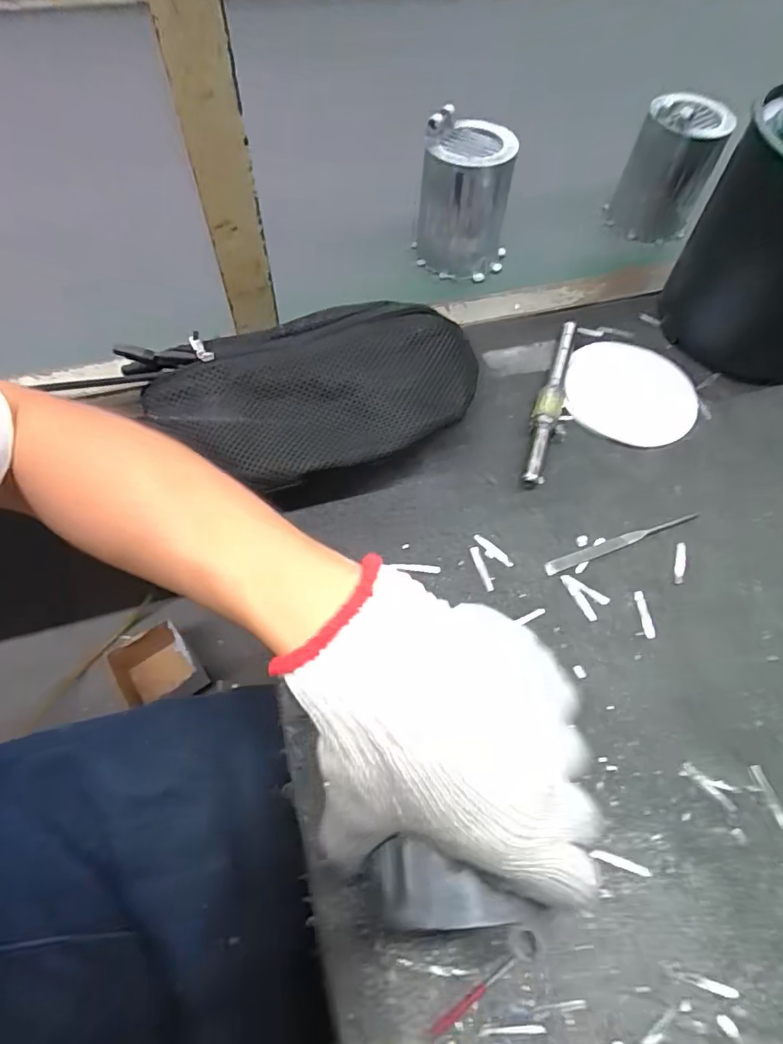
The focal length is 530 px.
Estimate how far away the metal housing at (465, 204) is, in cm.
53.5
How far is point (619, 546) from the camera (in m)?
0.412
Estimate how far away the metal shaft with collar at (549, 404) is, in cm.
47.1
